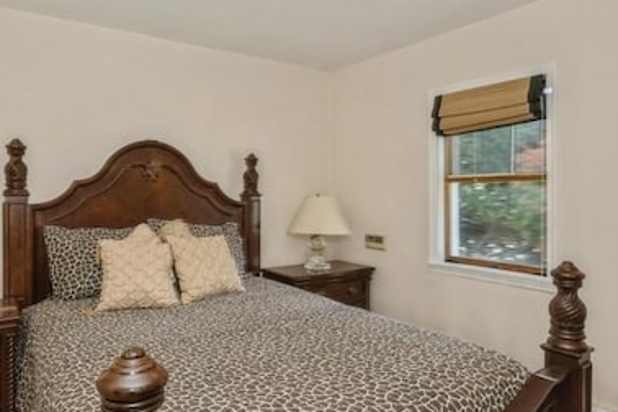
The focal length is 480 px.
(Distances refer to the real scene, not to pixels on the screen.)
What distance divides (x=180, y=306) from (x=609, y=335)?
2.12 meters

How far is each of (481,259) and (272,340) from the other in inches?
69.3

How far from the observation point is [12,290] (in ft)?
8.21

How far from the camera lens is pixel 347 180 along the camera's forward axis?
3926 millimetres

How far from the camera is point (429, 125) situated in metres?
3.29

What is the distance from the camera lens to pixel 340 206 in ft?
13.1

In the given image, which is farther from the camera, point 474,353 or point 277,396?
point 474,353

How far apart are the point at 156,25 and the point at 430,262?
2353 mm

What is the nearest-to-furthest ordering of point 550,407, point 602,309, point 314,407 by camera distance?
point 314,407 < point 550,407 < point 602,309

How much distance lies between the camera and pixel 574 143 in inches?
102

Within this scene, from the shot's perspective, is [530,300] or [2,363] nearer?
[2,363]

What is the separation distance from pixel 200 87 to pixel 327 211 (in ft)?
4.20

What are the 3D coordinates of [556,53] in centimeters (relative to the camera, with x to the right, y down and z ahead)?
(131, -82, 263)

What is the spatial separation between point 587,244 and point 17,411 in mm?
2937

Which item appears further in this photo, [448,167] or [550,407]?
[448,167]

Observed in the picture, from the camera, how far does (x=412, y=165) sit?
134 inches

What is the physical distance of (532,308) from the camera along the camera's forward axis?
2785 mm

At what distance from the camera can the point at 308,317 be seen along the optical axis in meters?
2.19

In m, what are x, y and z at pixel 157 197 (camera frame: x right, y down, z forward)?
(-0.99, -0.06, 3.03)

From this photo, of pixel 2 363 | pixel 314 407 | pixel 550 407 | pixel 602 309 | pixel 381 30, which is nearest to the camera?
pixel 314 407

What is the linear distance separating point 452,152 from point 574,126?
0.81m

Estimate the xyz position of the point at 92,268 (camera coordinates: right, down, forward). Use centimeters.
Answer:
(-118, 34, 251)

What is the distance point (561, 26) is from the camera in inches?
103
